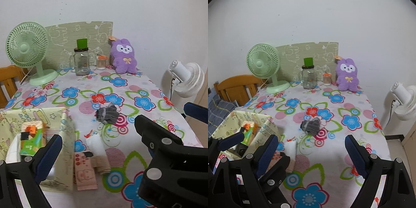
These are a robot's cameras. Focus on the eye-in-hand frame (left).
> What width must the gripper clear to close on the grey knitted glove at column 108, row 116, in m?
About 0.060 metres.
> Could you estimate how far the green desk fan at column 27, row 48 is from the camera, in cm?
About 33.9 centimetres.
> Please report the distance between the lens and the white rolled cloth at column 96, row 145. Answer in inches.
About 9.4 inches.
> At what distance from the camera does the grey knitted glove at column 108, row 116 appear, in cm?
About 30.2 centimetres.
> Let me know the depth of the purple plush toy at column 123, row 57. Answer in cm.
About 55.7 centimetres.
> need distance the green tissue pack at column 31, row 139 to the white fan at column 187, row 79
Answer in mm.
About 884 millimetres.
